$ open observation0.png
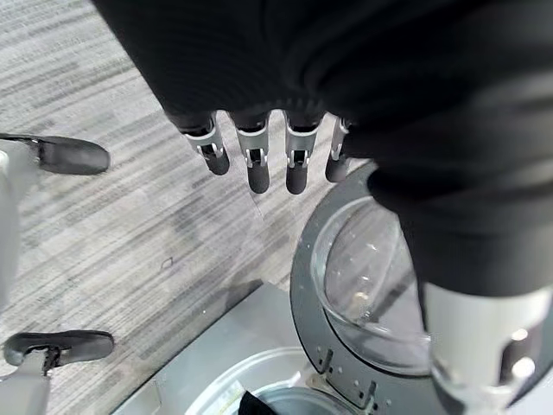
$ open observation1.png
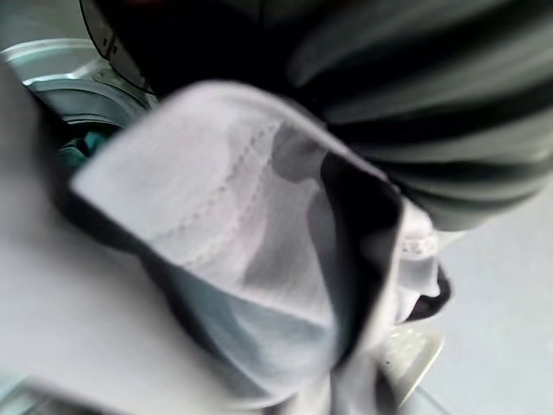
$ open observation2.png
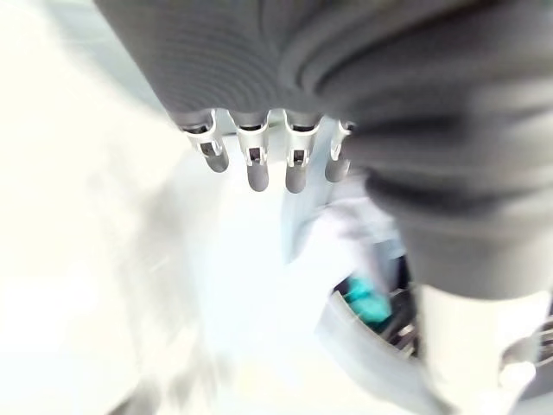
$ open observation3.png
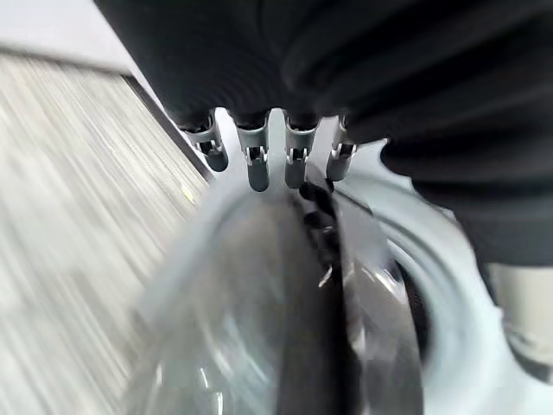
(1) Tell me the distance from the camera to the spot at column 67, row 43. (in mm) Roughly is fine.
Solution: Relative to the camera, the spot at column 67, row 43 sits at a depth of 945mm.
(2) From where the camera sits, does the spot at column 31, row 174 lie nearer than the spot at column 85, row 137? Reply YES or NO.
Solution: YES
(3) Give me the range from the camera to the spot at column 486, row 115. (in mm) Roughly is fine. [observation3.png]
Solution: The distance from the camera to the spot at column 486, row 115 comes out to 69mm.
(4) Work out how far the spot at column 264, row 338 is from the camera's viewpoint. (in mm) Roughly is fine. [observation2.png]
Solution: The spot at column 264, row 338 is at a depth of 411mm.
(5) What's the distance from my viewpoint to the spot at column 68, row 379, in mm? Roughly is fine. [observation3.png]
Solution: The spot at column 68, row 379 lies at roughly 475mm from the camera.
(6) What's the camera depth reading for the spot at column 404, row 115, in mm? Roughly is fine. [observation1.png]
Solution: By my estimate, the spot at column 404, row 115 is 63mm from the camera.
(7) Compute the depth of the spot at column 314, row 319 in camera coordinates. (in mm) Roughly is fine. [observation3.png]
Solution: Seen from the camera, the spot at column 314, row 319 lies at a depth of 117mm.
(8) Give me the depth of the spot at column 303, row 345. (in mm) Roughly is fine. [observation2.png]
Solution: Measured from the camera, the spot at column 303, row 345 is 373mm away.
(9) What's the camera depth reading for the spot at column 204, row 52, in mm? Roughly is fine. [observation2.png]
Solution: The spot at column 204, row 52 is at a depth of 55mm.
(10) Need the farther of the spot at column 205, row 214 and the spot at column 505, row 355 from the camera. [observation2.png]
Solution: Between the spot at column 505, row 355 and the spot at column 205, row 214, the one that lies farther from the camera is the spot at column 205, row 214.
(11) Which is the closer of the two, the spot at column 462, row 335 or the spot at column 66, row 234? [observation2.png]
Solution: Of the spot at column 462, row 335 and the spot at column 66, row 234, the one in front from the camera's view is the spot at column 462, row 335.
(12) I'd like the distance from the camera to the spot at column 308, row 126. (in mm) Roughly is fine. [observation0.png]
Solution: The range from the camera to the spot at column 308, row 126 is 131mm.
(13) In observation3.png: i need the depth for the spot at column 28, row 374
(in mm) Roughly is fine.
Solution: The z-distance from the camera to the spot at column 28, row 374 is 446mm.
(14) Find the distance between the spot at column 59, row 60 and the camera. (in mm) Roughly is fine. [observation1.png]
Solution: From the lens, the spot at column 59, row 60 is about 404mm away.
